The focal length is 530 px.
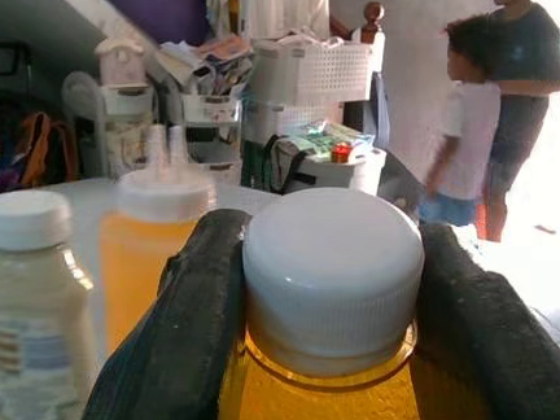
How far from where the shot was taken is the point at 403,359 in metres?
0.083

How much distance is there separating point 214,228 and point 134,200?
0.127 metres

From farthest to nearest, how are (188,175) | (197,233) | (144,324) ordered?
(188,175) → (197,233) → (144,324)

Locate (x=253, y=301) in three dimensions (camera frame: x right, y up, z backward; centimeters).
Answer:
(-0.4, -1.4, -7.8)

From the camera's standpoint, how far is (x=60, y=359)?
0.259 metres

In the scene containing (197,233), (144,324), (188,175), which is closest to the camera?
(144,324)

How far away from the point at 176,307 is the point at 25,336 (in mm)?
218

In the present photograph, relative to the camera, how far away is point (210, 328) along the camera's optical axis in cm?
6.3

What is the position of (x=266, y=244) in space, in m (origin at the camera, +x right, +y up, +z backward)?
(-0.002, -0.005, -0.079)

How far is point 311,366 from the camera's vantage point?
0.258 feet

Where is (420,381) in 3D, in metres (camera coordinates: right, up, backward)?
(0.023, -0.028, -0.083)

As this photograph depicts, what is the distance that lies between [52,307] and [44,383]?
41 millimetres

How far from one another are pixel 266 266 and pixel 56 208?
20.3cm

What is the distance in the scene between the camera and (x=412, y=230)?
0.277 feet

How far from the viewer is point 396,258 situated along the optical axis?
0.077 m

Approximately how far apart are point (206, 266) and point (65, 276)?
202 millimetres

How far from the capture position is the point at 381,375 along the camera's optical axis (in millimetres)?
81

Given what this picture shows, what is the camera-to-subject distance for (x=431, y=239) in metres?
0.087

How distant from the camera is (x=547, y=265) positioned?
579 mm

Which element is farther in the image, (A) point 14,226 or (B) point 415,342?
(A) point 14,226

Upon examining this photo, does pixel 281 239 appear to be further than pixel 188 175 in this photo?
No

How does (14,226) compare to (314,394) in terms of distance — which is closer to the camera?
(314,394)

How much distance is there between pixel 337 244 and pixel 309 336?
1.4 cm
